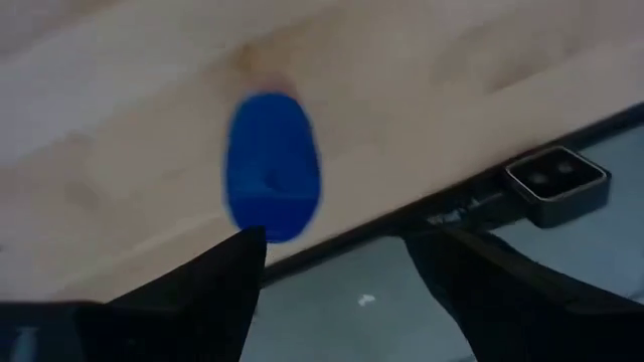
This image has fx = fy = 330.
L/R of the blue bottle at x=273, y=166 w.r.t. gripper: left
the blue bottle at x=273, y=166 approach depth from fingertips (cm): 3
